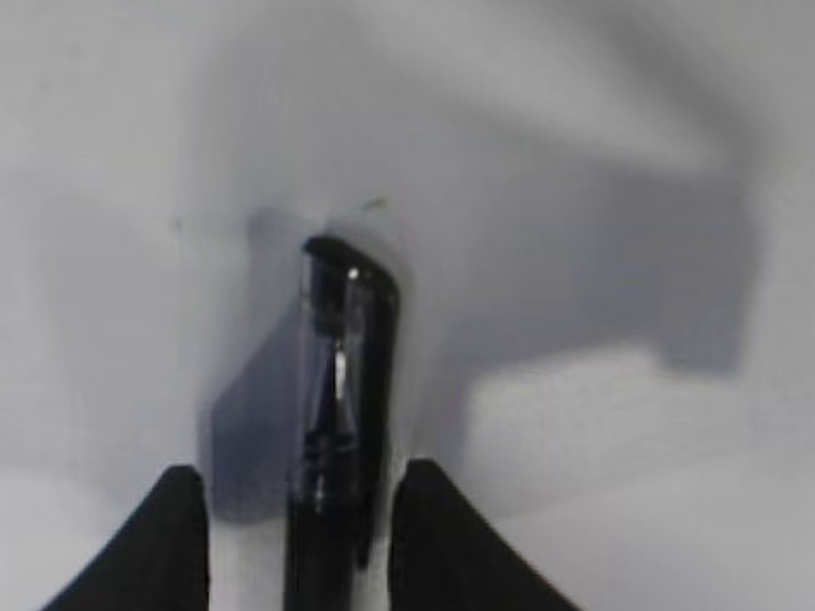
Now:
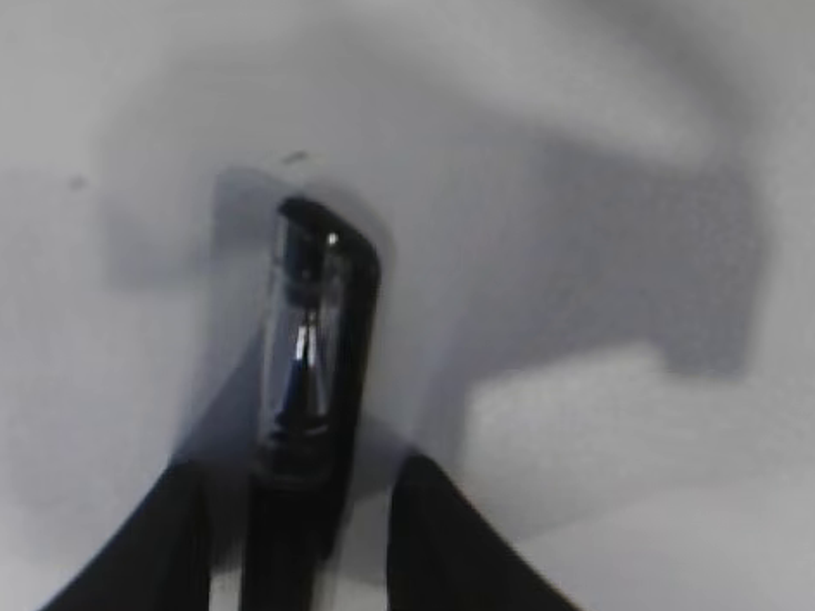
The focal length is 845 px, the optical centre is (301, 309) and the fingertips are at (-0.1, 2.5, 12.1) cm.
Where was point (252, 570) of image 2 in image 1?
[292, 581]
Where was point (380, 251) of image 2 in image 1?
[399, 279]
